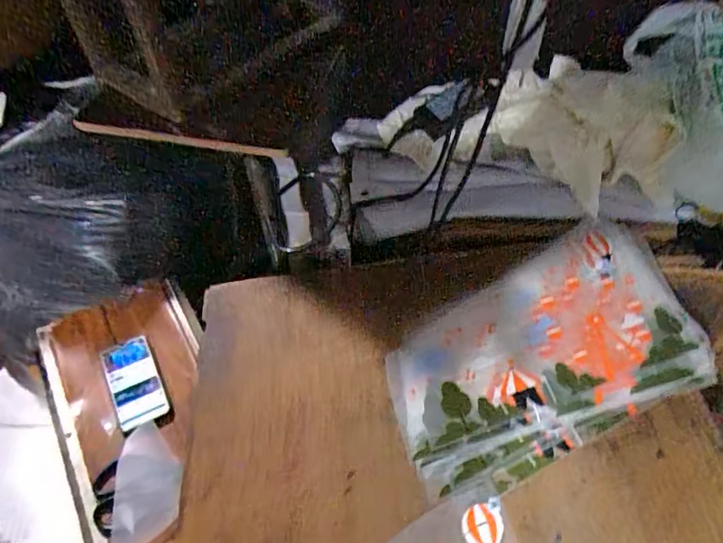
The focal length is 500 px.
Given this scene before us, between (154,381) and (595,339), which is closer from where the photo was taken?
(595,339)

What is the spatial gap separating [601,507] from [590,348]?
185 mm

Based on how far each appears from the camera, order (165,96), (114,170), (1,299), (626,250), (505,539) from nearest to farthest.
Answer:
(505,539), (626,250), (165,96), (114,170), (1,299)

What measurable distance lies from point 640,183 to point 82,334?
3.085 ft

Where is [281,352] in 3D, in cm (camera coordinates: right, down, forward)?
(-9.8, 10.4, 64.2)

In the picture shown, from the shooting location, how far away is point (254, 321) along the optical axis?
66.9 cm

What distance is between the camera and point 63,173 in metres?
1.084

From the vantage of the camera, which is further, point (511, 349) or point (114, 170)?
point (114, 170)

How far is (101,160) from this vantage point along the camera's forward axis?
1.112 m

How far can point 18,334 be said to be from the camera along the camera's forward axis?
140.8 cm

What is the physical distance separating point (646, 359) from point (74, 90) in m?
1.089

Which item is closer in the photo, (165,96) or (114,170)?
(165,96)

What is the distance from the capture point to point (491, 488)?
51.9 centimetres

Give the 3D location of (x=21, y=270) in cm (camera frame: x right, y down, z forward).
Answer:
(-76.5, -0.2, 122.1)

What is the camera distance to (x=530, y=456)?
1.763ft

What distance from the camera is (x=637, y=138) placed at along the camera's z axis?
0.709 metres

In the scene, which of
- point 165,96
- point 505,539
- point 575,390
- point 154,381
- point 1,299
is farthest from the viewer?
point 1,299

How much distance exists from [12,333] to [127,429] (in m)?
0.834

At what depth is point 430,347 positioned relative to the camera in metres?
0.611

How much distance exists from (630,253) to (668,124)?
7.99 inches

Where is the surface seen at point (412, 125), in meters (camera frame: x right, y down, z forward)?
(0.084, -0.233, 0.788)

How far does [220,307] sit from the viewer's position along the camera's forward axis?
2.203 feet

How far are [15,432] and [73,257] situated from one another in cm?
59.9
